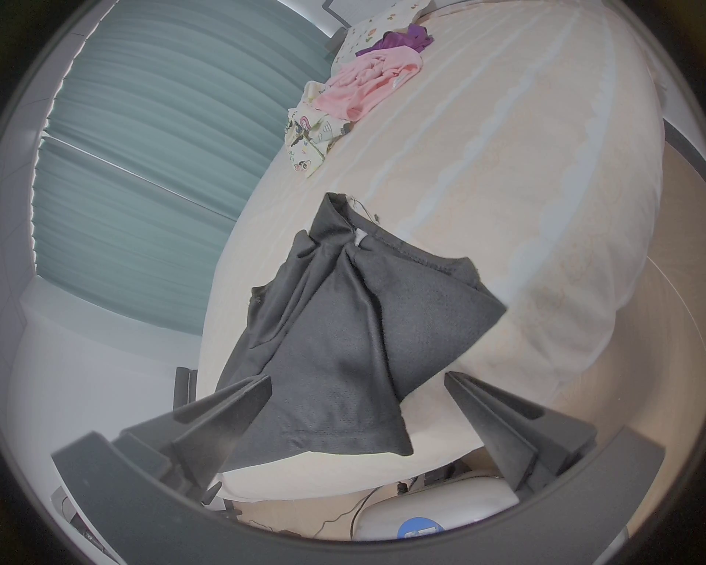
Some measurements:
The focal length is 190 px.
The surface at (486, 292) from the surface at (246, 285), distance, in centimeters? 42.9 centimeters or so.
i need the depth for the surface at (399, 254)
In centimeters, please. About 12.6 centimeters.
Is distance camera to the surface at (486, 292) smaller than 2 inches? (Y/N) N.
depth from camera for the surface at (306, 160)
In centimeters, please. The camera is 34.6 centimeters from the surface at (306, 160).
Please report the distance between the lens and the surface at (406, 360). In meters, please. Somewhere near 0.097 meters.
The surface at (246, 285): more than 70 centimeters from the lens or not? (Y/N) N.
